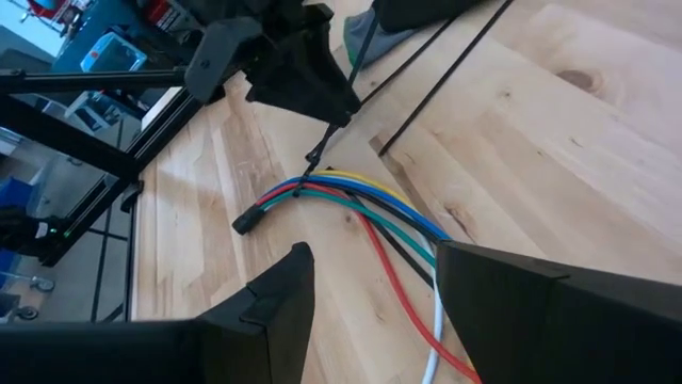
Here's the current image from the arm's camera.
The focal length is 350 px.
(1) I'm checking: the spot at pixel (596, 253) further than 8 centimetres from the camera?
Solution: Yes.
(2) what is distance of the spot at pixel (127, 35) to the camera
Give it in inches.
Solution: About 79 inches from the camera.
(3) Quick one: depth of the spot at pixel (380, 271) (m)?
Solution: About 0.25 metres.
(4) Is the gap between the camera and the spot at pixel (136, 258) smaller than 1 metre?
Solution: Yes.
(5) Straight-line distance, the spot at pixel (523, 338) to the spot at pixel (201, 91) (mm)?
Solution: Just about 213 millimetres.
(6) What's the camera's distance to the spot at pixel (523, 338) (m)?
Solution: That's 0.07 metres.
